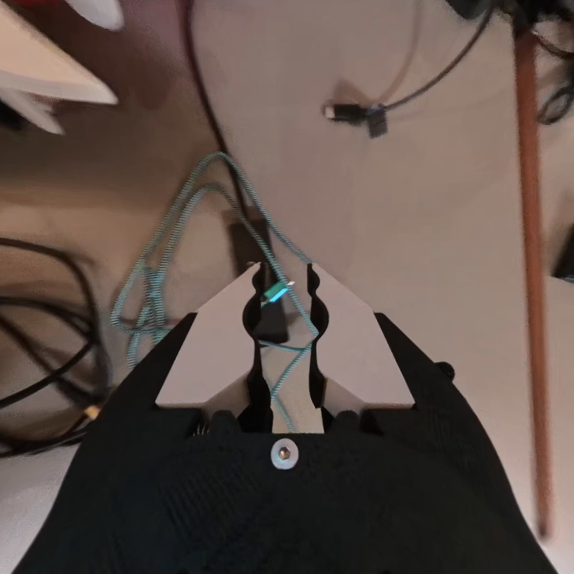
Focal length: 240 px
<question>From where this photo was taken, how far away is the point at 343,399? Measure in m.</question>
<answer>Approximately 0.067 metres.</answer>
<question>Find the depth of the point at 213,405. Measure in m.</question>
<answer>About 0.064 metres from the camera.</answer>
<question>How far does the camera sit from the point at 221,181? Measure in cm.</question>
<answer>It's 20.3 centimetres away.</answer>
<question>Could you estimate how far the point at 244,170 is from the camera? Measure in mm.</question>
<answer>Somewhere near 203 millimetres.</answer>
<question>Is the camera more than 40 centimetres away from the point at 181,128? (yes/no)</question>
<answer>No.</answer>
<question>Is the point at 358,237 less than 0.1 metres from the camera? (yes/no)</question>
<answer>No.</answer>
